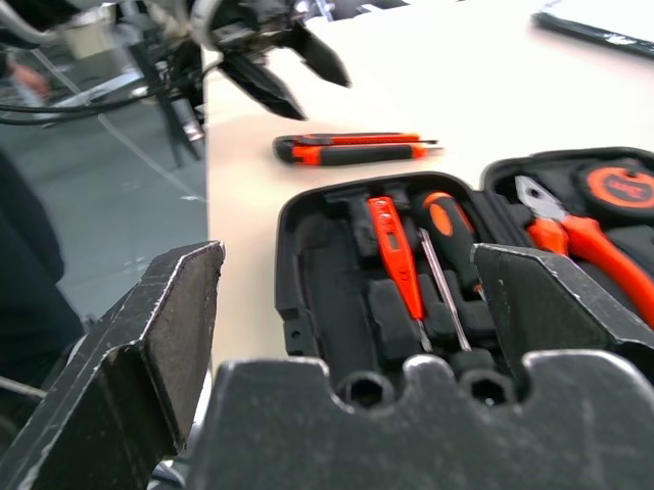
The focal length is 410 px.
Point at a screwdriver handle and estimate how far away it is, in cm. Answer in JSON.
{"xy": [448, 227], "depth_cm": 26.7}
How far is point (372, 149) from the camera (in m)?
0.36
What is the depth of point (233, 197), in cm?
34.7
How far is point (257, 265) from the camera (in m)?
0.29
